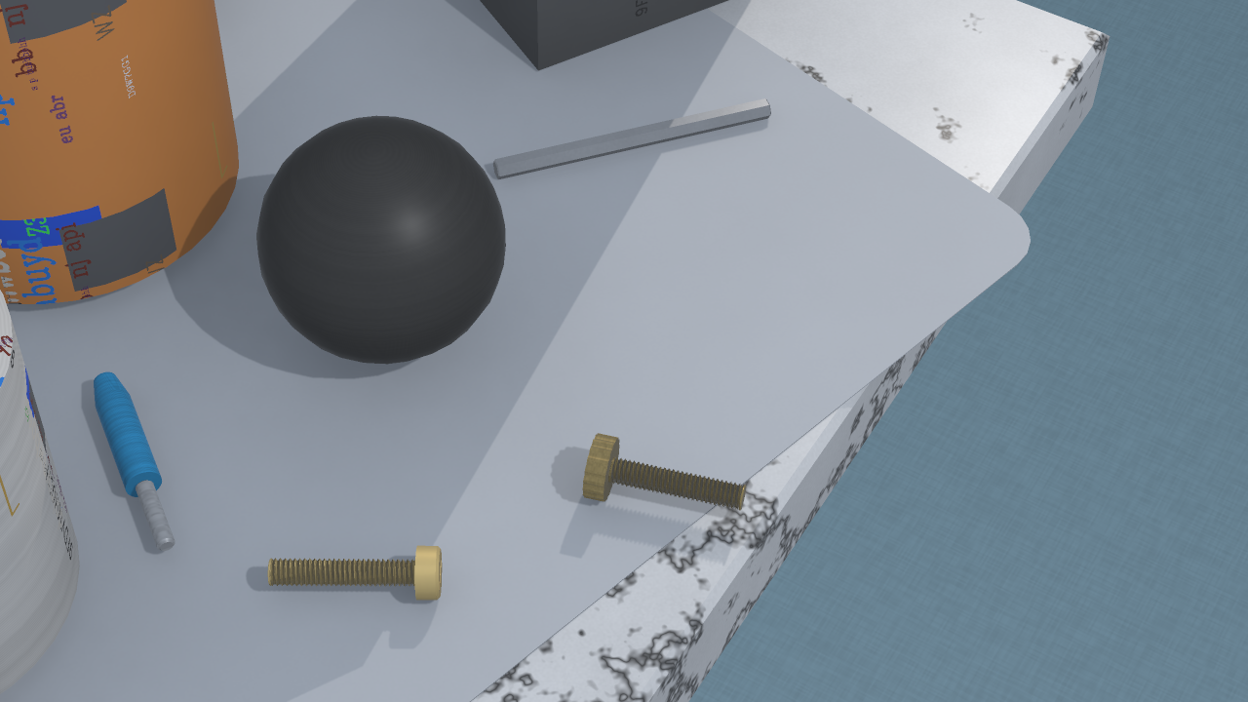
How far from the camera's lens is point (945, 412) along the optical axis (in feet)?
5.34

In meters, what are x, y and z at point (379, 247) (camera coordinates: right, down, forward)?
(-0.052, -0.022, 0.450)

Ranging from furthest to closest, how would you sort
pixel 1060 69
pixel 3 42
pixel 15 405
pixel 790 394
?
1. pixel 1060 69
2. pixel 790 394
3. pixel 3 42
4. pixel 15 405

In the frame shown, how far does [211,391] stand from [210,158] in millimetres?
56

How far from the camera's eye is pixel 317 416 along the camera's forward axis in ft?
1.57

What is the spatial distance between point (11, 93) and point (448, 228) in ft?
0.31

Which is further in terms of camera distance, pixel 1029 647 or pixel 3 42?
pixel 1029 647

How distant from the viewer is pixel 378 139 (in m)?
0.46

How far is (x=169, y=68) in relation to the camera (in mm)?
467

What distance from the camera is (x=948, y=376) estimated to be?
1.65 metres

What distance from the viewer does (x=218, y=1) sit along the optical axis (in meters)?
0.57

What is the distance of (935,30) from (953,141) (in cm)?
4.4

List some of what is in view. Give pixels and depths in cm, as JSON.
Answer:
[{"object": "bolt", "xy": [650, 478], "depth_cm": 45.9}, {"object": "ball", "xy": [381, 240], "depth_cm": 45.0}]

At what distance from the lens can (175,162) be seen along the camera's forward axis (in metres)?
0.48

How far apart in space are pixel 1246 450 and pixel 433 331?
125.8 centimetres

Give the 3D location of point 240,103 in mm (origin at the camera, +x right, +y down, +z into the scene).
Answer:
(-99, -64, 548)

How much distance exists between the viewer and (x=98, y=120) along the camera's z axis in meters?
0.46

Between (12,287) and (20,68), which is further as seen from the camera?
(12,287)
